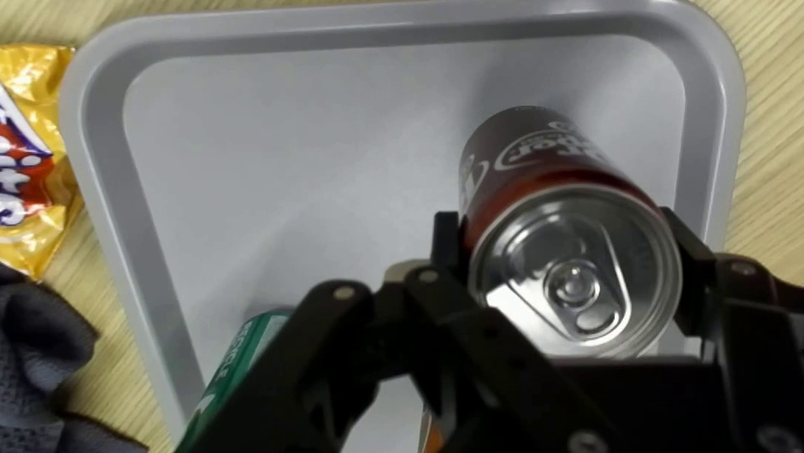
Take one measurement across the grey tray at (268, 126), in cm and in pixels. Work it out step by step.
Actual size ≈ 30.7 cm
Opposite edges: (102, 246), (721, 29)
Size in the image = √((721 − 102)² + (246 − 29)²) = 656 px
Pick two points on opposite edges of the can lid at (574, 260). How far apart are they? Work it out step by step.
Actual size ≈ 5.1 cm
Opposite edges: (510, 207), (661, 332)
Size in the image = √((661 − 510)² + (332 − 207)²) = 196 px
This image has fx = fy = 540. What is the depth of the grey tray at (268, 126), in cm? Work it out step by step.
Distance from the camera = focal length × actual size ÷ size in the image = 540 × 30.7 ÷ 656 = 25.3 cm
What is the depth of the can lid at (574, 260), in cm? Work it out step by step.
Distance from the camera = focal length × actual size ÷ size in the image = 540 × 5.1 ÷ 196 = 14.1 cm
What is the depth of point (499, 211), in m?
0.138
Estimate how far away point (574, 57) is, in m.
0.245
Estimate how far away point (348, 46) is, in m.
0.246
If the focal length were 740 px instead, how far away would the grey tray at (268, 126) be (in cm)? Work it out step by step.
Distance from the camera = focal length × actual size ÷ size in the image = 740 × 30.7 ÷ 656 = 34.6 cm
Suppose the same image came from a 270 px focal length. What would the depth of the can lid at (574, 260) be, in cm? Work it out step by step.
Distance from the camera = focal length × actual size ÷ size in the image = 270 × 5.1 ÷ 196 = 7.0 cm
